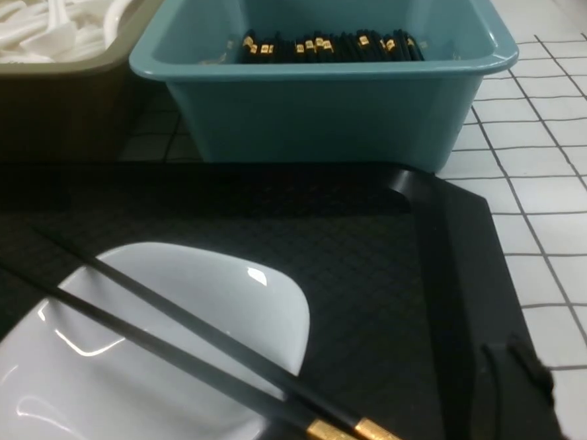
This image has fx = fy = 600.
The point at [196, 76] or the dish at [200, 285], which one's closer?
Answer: dish at [200, 285]
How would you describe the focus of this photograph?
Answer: The photograph is somewhat soft and slightly blurred.
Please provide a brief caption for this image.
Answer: Tableware on a black tray beside storage bins
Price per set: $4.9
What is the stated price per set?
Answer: The stated price is $4.9 per set.
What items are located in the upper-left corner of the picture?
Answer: White spoons in a brownish bin
